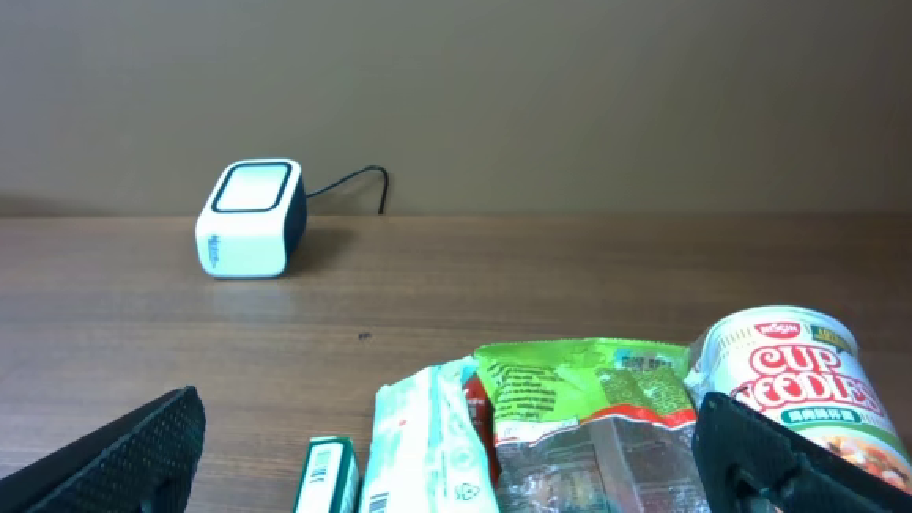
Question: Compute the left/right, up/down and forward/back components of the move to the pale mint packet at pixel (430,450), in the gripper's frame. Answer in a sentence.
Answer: The hand-frame displacement from the fingertips to the pale mint packet at pixel (430,450) is 1.0 centimetres to the left, 14.2 centimetres down and 11.9 centimetres forward.

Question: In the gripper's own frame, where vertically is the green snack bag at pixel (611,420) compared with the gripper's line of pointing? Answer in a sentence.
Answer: I'd say 13.8 centimetres down.

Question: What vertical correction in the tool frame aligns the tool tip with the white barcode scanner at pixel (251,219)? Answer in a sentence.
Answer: The TCP, moving up or down in the tool frame to center on the white barcode scanner at pixel (251,219), needs to go 12.5 centimetres down.

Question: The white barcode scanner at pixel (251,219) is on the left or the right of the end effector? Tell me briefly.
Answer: The white barcode scanner at pixel (251,219)? left.

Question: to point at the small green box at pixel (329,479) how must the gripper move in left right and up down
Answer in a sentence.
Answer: You'd go 6.0 centimetres to the left and 14.9 centimetres down.

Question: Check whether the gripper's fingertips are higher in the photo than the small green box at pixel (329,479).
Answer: Yes.

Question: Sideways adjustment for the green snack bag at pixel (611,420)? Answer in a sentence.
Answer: My estimate is 8.7 centimetres to the right.

